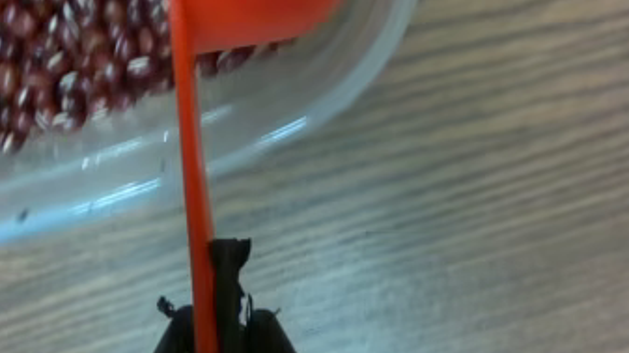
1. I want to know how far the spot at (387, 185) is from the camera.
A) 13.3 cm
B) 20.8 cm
B
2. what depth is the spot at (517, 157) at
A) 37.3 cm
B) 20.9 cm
B
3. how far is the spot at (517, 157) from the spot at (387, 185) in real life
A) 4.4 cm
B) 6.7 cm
A
